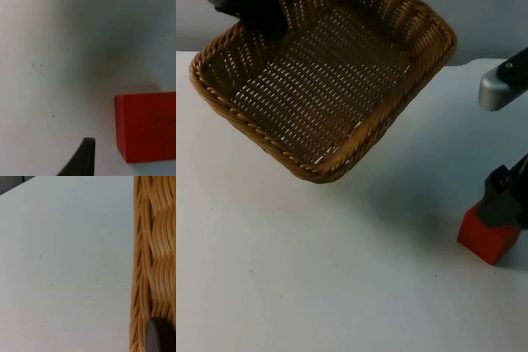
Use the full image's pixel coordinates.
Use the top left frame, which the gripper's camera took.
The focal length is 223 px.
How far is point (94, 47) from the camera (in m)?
0.210
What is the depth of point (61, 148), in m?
0.202
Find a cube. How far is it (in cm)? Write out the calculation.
Location: (153, 126)
Edges: (151, 93), (155, 161)
Span in the image = sqrt((155 - 151)^2 + (161 - 93)^2) = 68 px
Physical span: about 4.9 cm
Depth = focal length * physical span / span in the image = 223 * 4.9 / 68 = 16.1 cm
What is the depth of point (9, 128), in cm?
19.9
